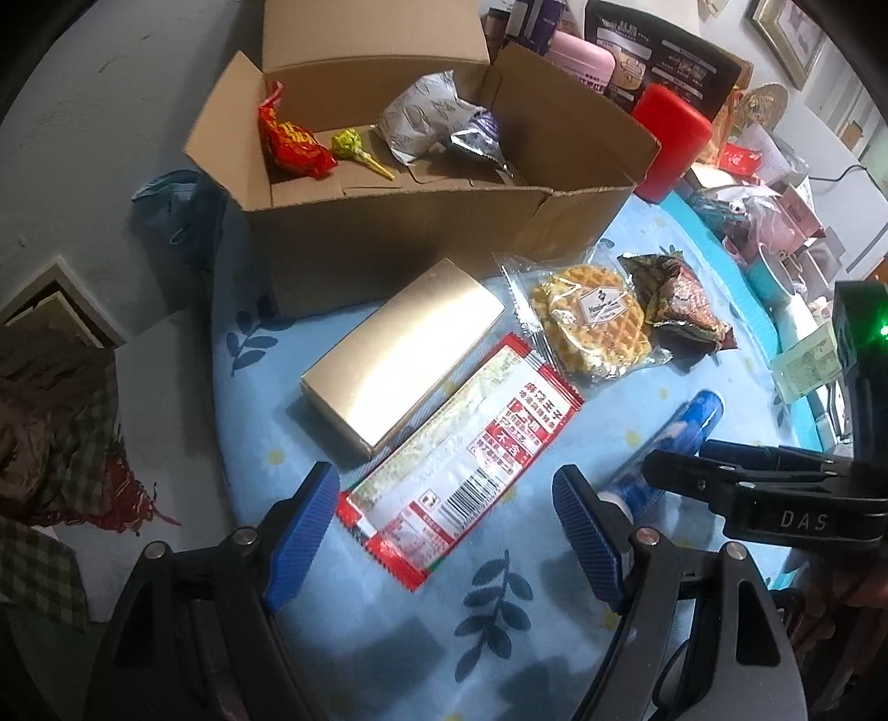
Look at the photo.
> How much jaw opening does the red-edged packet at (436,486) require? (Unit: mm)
About 51 mm across.
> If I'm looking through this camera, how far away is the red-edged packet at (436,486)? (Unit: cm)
I'd say 15.1 cm.
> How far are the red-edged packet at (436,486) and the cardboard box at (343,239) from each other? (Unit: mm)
roughly 120 mm
